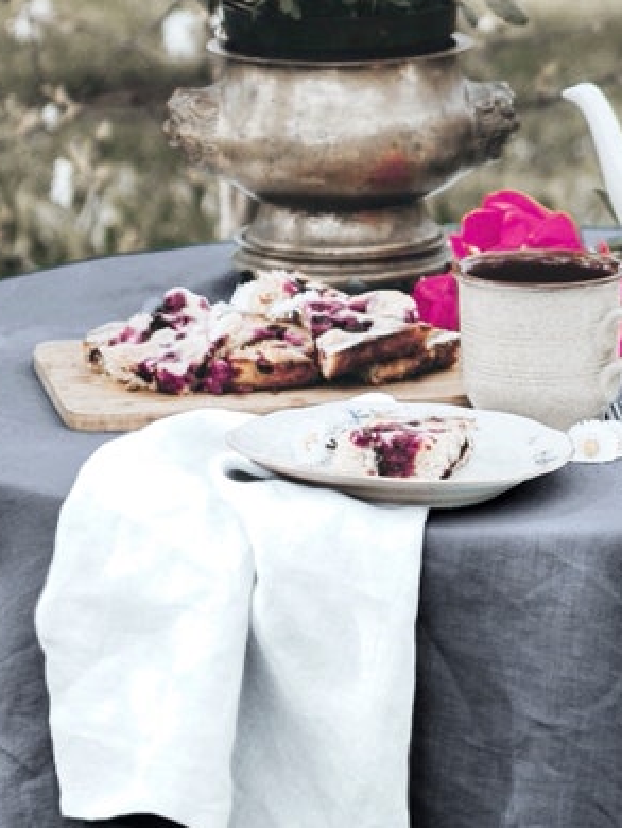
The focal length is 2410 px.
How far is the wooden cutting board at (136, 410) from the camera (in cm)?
183.3
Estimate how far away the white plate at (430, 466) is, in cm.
163.0
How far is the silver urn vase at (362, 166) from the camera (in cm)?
208.6
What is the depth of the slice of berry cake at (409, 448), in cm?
161.1
